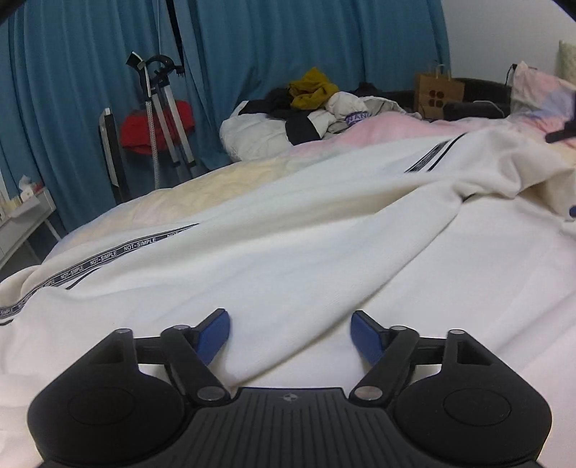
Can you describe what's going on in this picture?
A big white cloth with dark decorative bands is spread in loose folds over a bed, with two black gripper jaws in the foreground. A heap of clothes, including a mustard yellow piece, sits toward the back near a brown bag or box. Behind it all are blue curtains and a tripod-like stand with silvery legs.
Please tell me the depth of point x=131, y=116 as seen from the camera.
Close to 1.12 m.
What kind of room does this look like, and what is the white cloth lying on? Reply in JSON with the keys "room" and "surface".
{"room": "bedroom", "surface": "bed"}
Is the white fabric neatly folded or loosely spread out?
It is loosely spread out, with soft wrinkles and folds.
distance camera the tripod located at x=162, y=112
About 1.11 m.
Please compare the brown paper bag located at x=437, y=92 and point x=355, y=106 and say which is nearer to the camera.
The nearer one is point x=355, y=106.
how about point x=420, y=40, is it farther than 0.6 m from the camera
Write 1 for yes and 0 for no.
1
